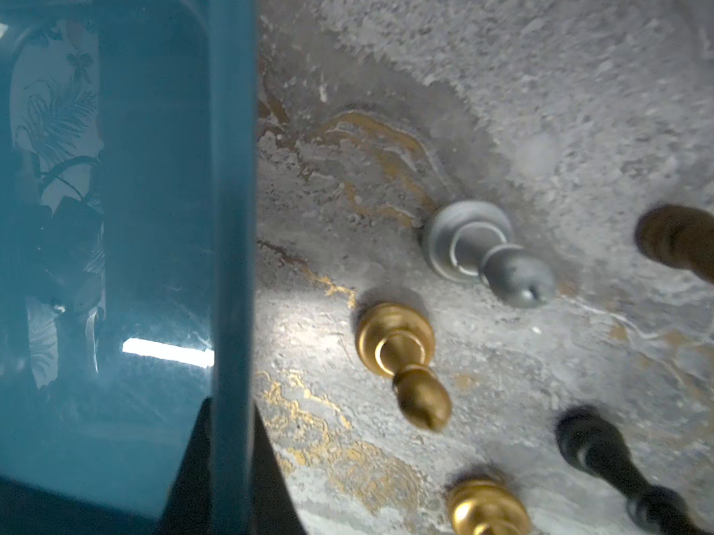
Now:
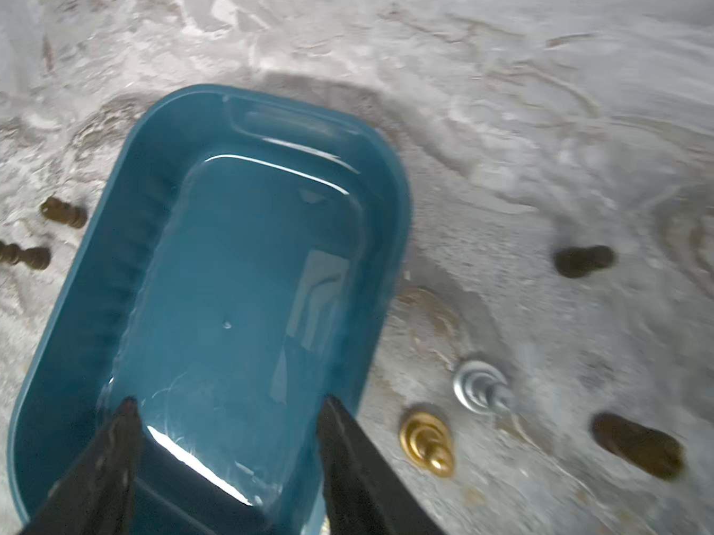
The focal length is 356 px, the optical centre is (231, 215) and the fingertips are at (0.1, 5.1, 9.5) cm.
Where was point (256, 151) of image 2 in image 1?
out of view
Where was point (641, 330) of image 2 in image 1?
out of view
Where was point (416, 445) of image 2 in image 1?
[384, 361]
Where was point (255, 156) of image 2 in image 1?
out of view
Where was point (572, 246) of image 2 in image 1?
out of view
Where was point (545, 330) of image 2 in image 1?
[567, 105]
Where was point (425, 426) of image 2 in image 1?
[393, 331]
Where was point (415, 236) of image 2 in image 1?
[320, 11]
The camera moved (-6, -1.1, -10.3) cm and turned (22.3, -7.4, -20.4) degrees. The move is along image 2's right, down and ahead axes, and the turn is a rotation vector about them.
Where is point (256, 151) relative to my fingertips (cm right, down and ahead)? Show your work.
In image 1: out of view, so can't triangulate
Depth ≈ 25.7 cm
Right of the camera ≈ 1.8 cm
Down from the camera ≈ -4.3 cm
From the fingertips = (right, down, depth) − fingertips = (1.8, -4.3, 25.7) − (0.1, 5.1, 9.5) = (1.7, -9.4, 16.2) cm
If I closed now, would that point be between the fingertips? no
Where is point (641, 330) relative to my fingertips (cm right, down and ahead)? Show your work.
In image 1: out of view, so can't triangulate
Depth ≈ 18.1 cm
Right of the camera ≈ 20.9 cm
Down from the camera ≈ 5.5 cm
From the fingertips = (right, down, depth) − fingertips = (20.9, 5.5, 18.1) − (0.1, 5.1, 9.5) = (20.8, 0.4, 8.6) cm
If I closed now, would that point be between the fingertips? no
